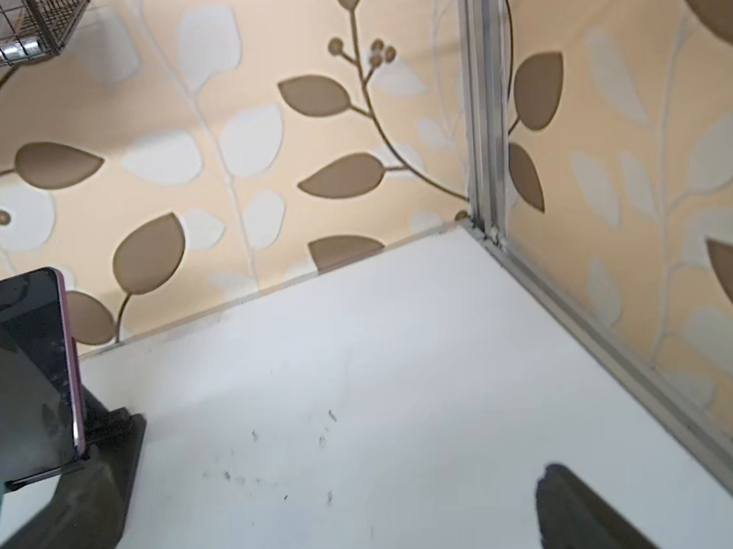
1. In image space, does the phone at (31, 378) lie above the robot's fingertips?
yes
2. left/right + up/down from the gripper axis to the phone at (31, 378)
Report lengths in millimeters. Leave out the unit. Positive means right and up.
-229, -159
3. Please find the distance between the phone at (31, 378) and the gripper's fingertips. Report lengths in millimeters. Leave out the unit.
343
